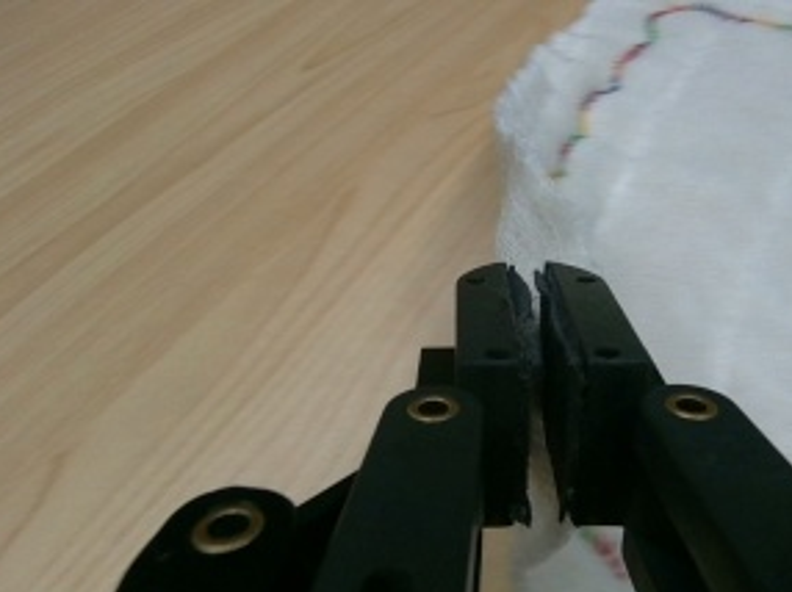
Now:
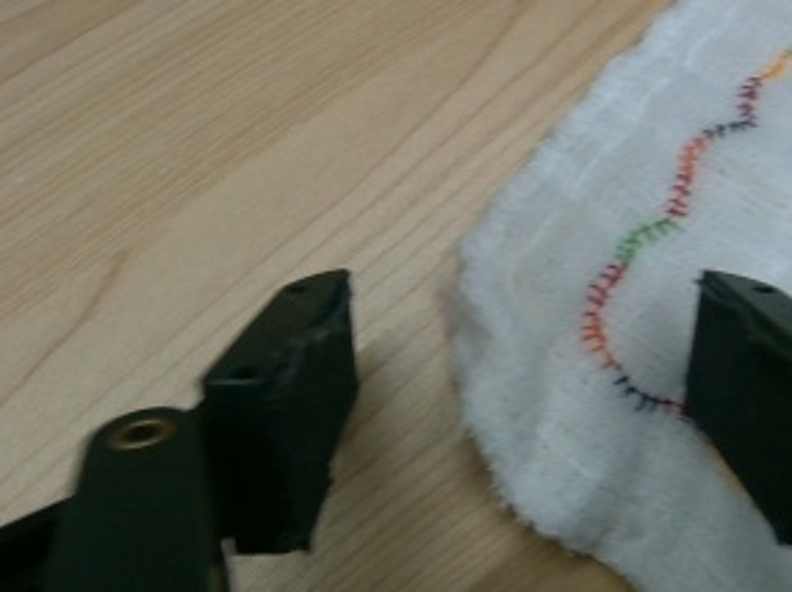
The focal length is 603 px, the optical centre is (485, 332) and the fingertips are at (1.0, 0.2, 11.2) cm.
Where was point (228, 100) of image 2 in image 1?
[131, 326]
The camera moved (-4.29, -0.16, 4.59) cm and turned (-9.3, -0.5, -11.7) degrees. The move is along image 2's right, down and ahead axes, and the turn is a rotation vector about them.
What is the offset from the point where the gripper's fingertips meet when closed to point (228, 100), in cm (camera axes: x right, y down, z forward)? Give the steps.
Same point in image 1: (131, 326)
Lens distortion: small
Without the rotation = (131, 326) rotated by (9.3, 0.5, 11.7) degrees = (148, 155)
Disparity in x = 148 - 228 = -80 px
Pixels from centre = 148 - 485 = -337 px
Depth = (focal length * move right - pixels from centre * move ahead) / disparity = (603 * (-4.29) - (-337) * 4.59) / (-80) = (-2586.87 - (-1546.83)) / (-80) = -1040.04 / (-80) = 13.0 cm
Right of the camera = (x - centre x) * depth / focal length = (228 - 485) * 13.0 / 603 = -5.5 cm
Down from the camera = (y - centre y) * depth / focal length = (100 - 332) * 13.0 / 603 = -5.0 cm
Offset = (right, down, depth) - fingertips = (-5.5, -5.0, 13.0) - (1.0, 0.2, 11.2) = (-6.5, -5.2, 1.8) cm
Between the fingers? no
